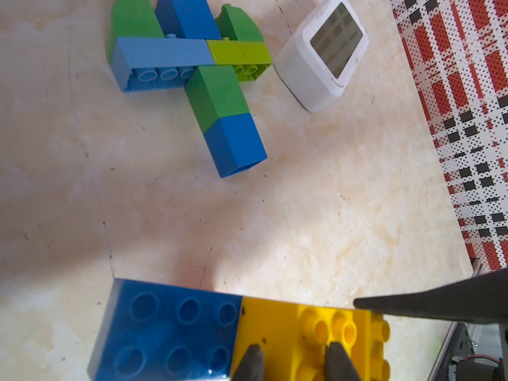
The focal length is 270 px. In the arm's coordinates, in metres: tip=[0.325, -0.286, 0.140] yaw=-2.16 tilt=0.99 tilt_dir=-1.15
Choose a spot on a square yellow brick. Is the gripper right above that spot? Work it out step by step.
Square yellow brick: pixel (269, 325)
Where the gripper would land: (292, 358)
Offset right in the image ≈ -0.005 m
Offset up in the image ≈ 0.010 m
Image right, in the arm's axes = (cos(yaw), sin(yaw)) = (cos(-2.16), sin(-2.16)) = (-0.556, -0.831)
Image up, in the arm's axes = (-sin(yaw), cos(yaw)) = (0.831, -0.556)
Move = offset right * image right + offset up * image up = -0.005 * (-0.556, -0.831) + 0.010 * (0.831, -0.556) = (0.011, -0.001) m
New position = tip + move = (0.325, -0.286) + (0.011, -0.001) = (0.336, -0.287) m
Length of the move = sqrt(0.011^2 + (-0.001)^2) = 0.011 m
Lined up (within 0.02 m)? 0.011 < 0.02, so yes
